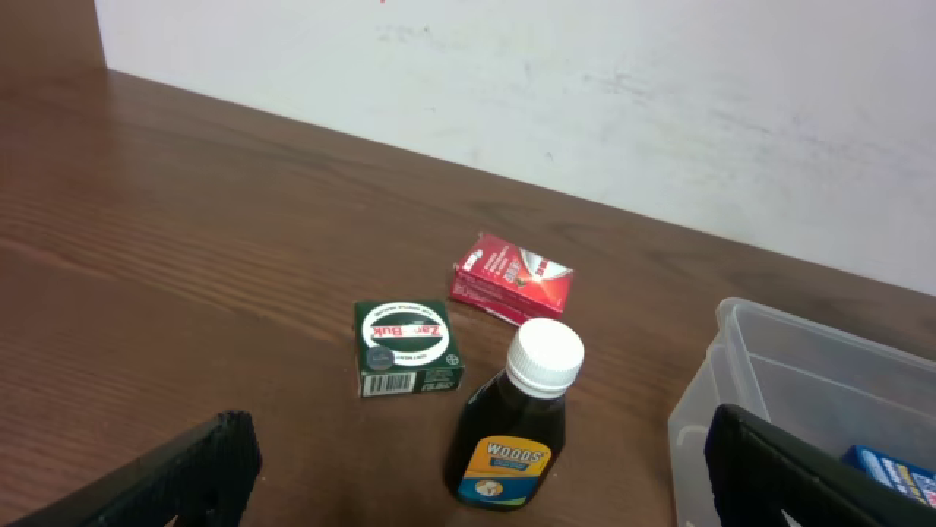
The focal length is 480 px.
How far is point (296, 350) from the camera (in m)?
0.31
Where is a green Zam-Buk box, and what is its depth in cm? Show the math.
Pixel: (407, 349)
Endpoints: (358, 349), (456, 344)
Apparent size = √((456 − 358)² + (349 − 344)²) = 98 px
Physical size ≈ 6.1 cm
Distance from the camera = focal length × physical size / apparent size = 480 × 6.1 / 98 = 29.9 cm
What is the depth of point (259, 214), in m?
0.42
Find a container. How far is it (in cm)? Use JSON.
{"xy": [840, 388], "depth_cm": 31.3}
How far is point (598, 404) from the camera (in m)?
0.33
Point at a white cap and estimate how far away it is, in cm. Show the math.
Pixel: (547, 350)
Endpoints: (526, 394), (561, 323)
Apparent size = √((561 − 526)² + (394 − 323)²) = 79 px
Physical size ≈ 3.4 cm
Distance from the camera = focal length × physical size / apparent size = 480 × 3.4 / 79 = 20.7 cm
